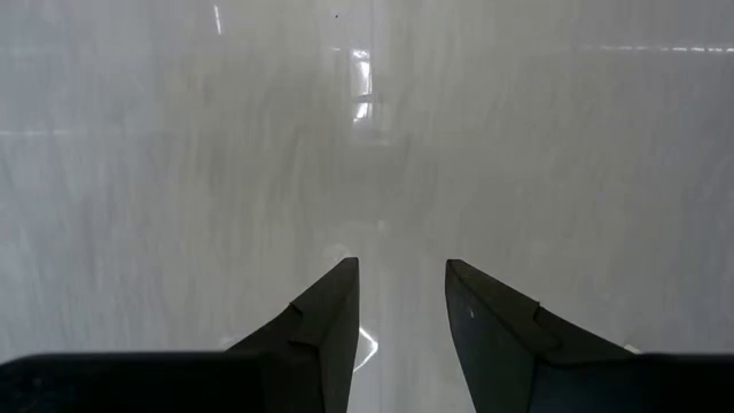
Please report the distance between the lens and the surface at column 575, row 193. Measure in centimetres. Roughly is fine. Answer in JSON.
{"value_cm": 18}
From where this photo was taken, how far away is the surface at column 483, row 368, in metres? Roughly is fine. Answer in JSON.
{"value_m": 0.08}
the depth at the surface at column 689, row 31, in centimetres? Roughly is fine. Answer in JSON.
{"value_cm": 16}
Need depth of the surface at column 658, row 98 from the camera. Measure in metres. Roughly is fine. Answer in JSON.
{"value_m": 0.17}
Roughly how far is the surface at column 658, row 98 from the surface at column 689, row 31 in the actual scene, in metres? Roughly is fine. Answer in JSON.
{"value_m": 0.03}
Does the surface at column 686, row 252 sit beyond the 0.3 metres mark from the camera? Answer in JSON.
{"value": false}
